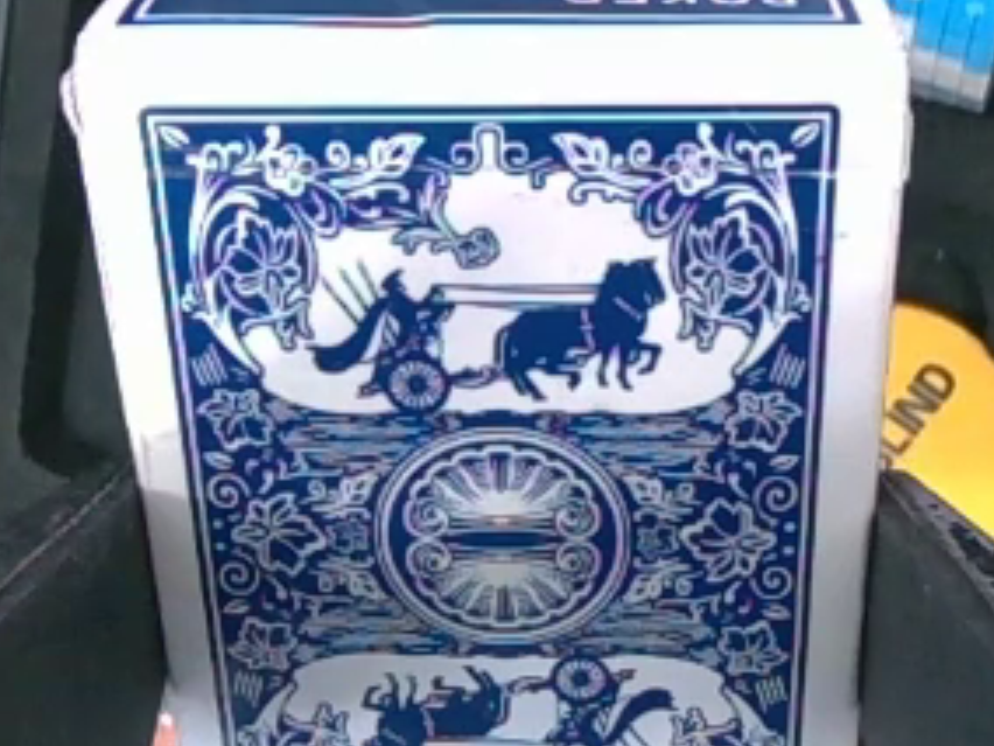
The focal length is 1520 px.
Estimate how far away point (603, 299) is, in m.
0.124
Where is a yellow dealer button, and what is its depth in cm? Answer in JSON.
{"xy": [960, 418], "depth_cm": 22.4}
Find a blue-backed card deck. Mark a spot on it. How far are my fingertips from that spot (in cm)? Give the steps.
Where the fingertips would meet: at (518, 491), depth ≈ 14.8 cm
Blue-backed card deck: at (495, 411), depth ≈ 12.8 cm
Ahead = object depth - fingertip depth = 12.8 - 14.8 = -2.0 cm
Right of the fingertips ≈ -0.1 cm
Down from the fingertips ≈ -1.0 cm
Total distance = sqrt(ahead^2 + right^2 + down^2) = sqrt((-2.0)^2 + (-0.1)^2 + (-1.0)^2) = 2.2 cm
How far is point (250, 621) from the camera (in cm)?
13.8
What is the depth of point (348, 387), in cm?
12.7
